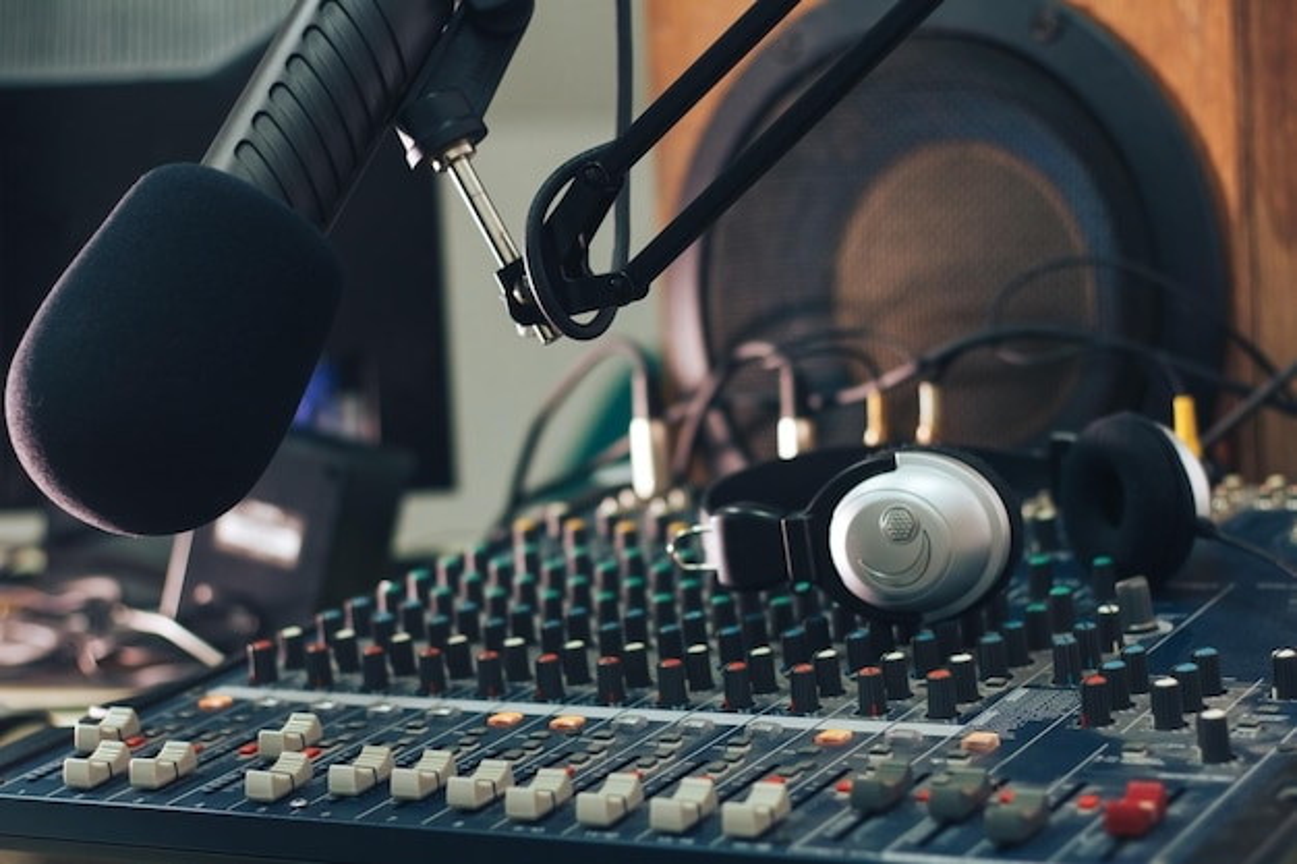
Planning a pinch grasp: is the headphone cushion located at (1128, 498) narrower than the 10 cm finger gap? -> yes
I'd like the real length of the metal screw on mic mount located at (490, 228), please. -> approx. 8.0 cm
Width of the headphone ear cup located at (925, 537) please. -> approx. 7.5 cm
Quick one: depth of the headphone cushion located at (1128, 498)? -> approx. 132.6 cm
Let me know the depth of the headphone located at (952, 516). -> approx. 123.1 cm
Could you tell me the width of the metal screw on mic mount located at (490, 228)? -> approx. 0.8 cm
